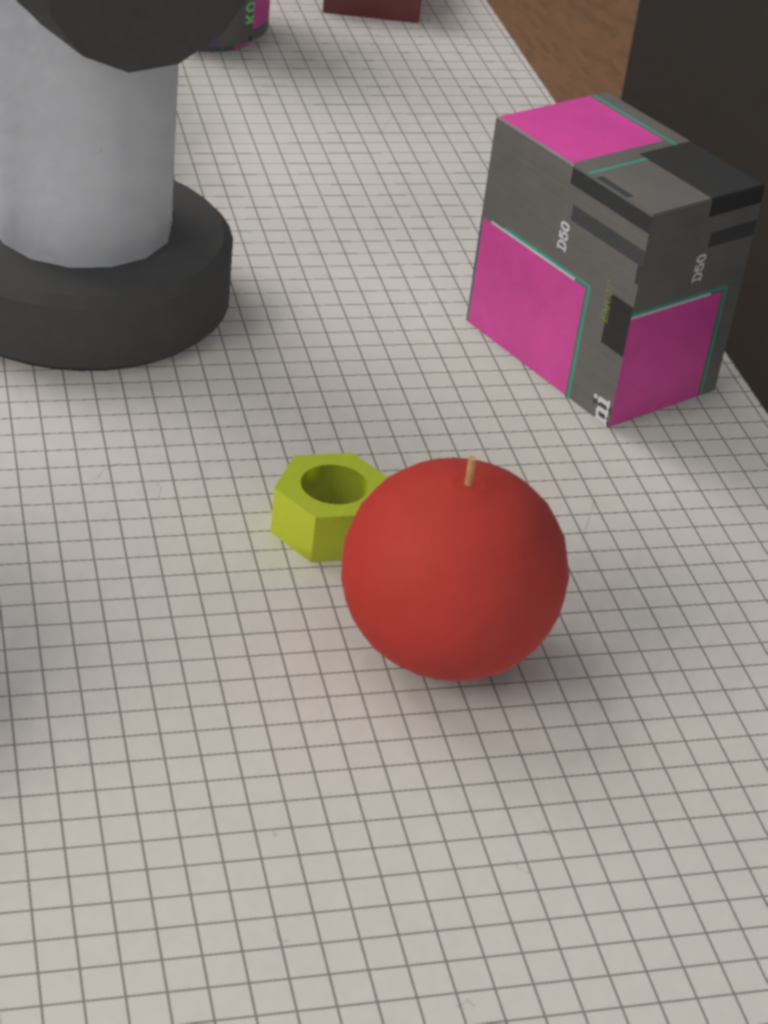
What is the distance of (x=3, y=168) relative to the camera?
754 millimetres

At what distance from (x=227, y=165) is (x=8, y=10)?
22.7 centimetres

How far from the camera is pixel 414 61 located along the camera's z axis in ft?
3.469

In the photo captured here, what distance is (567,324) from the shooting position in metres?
0.777

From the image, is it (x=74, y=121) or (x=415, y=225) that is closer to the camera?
(x=74, y=121)

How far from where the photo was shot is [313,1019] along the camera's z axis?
52.0 centimetres

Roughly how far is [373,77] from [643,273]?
350 millimetres

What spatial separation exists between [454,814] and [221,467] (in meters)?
0.194

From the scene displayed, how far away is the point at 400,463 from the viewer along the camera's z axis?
0.739 m

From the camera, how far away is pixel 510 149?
774 mm

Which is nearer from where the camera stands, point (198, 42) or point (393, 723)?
point (393, 723)

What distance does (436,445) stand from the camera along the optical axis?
2.467ft

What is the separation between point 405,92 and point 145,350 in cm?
31.9

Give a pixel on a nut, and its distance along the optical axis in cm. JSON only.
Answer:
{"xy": [321, 502], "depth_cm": 67.8}

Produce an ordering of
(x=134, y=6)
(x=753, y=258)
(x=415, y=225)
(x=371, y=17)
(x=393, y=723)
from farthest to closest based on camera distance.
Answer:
(x=753, y=258) > (x=371, y=17) > (x=415, y=225) > (x=134, y=6) > (x=393, y=723)

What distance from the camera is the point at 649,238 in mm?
724

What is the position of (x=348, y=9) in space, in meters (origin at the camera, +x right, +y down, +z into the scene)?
(-0.020, -0.290, 1.098)

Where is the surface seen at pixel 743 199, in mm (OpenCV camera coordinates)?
(141, -123, 746)
